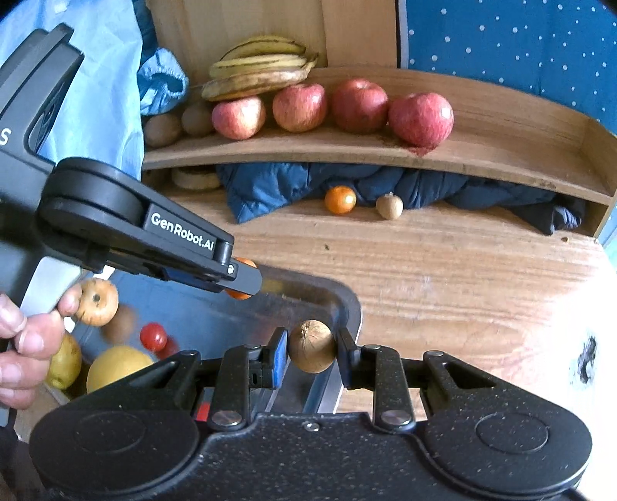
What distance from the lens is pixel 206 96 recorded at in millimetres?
289

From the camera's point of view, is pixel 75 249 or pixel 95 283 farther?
pixel 95 283

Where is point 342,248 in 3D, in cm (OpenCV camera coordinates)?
(2.9, -1.4, 27.3)

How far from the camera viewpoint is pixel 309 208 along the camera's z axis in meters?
0.32

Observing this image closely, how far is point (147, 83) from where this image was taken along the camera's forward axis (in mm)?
294

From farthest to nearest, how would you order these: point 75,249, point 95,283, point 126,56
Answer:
1. point 126,56
2. point 95,283
3. point 75,249

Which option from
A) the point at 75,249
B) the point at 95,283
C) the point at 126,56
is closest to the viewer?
the point at 75,249

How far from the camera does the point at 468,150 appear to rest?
262mm

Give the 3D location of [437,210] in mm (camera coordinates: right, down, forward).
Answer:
(140, -59, 297)

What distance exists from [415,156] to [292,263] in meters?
0.16

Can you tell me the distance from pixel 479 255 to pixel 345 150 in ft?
0.56

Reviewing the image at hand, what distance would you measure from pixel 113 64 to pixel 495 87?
0.50 meters

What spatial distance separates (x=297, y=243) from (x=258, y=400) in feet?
0.51

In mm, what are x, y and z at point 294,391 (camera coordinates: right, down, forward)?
(-12, 87, 185)

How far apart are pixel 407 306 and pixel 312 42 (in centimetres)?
33.0

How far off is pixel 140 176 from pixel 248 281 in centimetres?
31.1

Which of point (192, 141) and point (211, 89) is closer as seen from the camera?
point (211, 89)

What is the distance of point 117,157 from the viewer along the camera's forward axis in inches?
11.81

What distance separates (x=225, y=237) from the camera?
12.0 centimetres

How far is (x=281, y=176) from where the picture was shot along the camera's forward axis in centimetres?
30.5

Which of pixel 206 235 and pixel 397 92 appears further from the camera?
pixel 397 92

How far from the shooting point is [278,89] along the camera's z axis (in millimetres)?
287

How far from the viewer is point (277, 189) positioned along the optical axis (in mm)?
315
